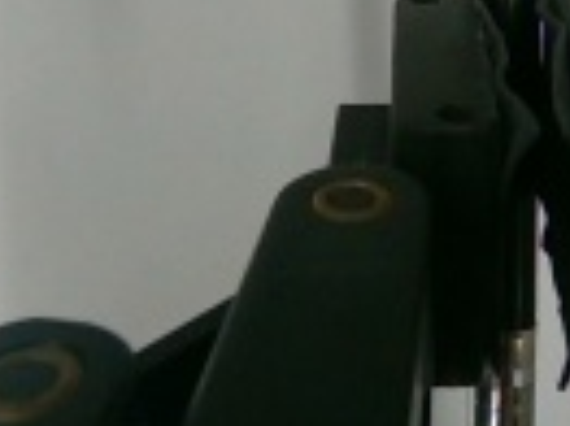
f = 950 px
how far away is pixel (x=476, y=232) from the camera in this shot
roughly 8.2 centimetres
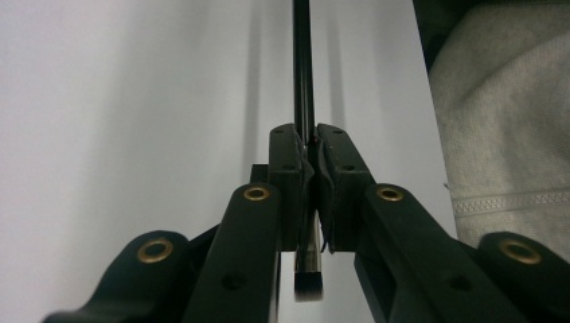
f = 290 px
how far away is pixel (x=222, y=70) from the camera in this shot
roughly 18.5 centimetres
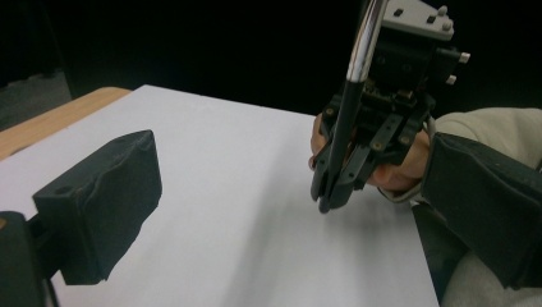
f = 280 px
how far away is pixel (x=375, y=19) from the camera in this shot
roughly 10.3 centimetres
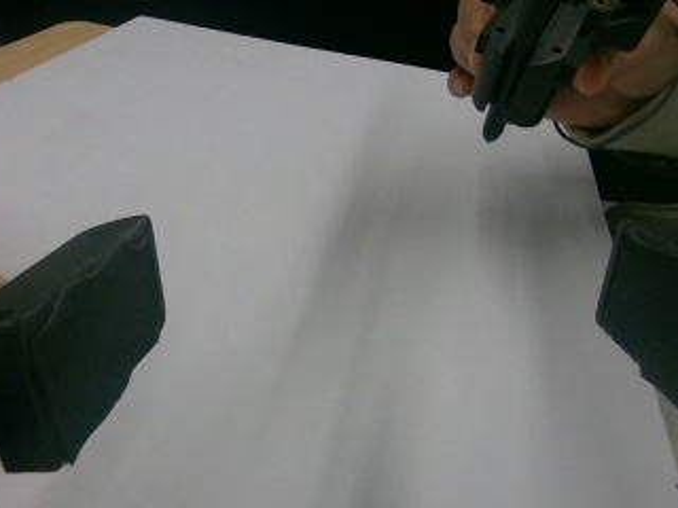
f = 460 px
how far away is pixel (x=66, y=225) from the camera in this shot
roughly 27.8 centimetres
